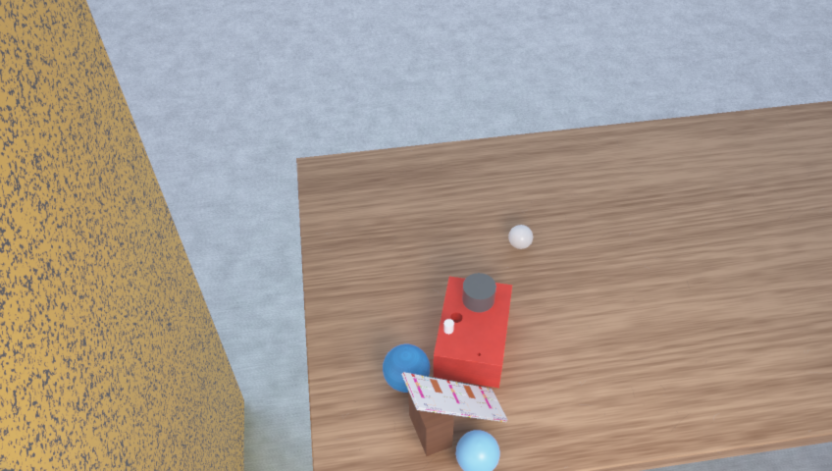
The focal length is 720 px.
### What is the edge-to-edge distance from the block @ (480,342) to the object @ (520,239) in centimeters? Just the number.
11

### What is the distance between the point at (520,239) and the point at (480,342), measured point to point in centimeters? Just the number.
23

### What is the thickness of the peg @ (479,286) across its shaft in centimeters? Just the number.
5

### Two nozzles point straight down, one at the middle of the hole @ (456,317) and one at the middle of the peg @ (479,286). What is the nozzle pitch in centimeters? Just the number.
5

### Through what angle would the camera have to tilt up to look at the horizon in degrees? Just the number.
49

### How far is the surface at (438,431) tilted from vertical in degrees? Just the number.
0

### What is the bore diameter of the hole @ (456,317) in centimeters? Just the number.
2

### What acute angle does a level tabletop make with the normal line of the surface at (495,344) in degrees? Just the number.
90

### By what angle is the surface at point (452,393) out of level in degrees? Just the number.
44

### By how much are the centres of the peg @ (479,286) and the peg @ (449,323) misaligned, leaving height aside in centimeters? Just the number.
7

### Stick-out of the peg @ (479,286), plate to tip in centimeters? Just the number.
3

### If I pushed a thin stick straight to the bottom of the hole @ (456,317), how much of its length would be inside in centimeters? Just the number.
2

